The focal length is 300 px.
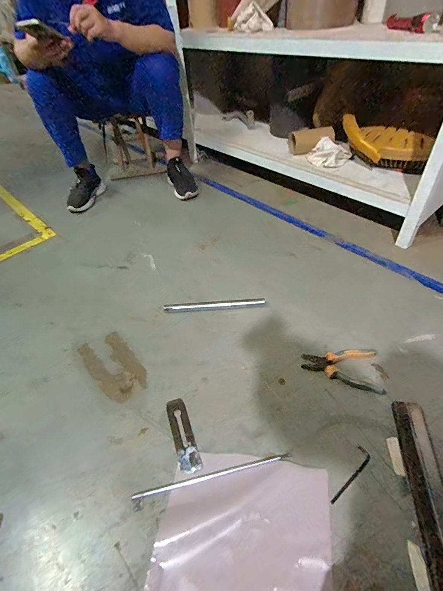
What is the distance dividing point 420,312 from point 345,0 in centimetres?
105.3

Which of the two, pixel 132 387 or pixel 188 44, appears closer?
pixel 132 387

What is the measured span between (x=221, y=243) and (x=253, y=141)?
2.024 ft

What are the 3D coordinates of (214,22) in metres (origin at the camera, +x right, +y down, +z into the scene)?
(-0.033, -1.285, 1.416)

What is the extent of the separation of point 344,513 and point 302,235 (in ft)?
2.742

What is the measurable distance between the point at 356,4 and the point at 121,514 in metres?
1.600

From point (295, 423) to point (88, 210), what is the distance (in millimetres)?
1272

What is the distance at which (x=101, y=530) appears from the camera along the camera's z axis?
559 millimetres

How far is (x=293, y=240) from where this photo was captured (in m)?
1.075

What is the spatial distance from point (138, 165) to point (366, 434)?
1.581m

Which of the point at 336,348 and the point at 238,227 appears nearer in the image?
the point at 336,348

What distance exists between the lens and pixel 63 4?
1.027 meters

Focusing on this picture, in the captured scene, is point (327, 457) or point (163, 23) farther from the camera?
point (163, 23)

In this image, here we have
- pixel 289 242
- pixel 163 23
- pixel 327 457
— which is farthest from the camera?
pixel 163 23

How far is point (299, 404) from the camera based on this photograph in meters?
0.694

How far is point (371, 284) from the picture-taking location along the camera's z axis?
90.9 cm

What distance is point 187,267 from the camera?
1.059 metres

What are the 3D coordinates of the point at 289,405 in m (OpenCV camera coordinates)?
(0.157, 0.255, 0.693)

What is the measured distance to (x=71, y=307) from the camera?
0.957m

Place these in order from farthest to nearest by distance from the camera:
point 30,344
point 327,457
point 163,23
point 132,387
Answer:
1. point 163,23
2. point 30,344
3. point 132,387
4. point 327,457

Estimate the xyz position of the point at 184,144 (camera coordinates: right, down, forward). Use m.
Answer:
(-0.191, -0.783, 1.554)

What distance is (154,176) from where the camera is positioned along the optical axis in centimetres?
160.3

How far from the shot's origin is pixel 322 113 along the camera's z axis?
3.878 feet
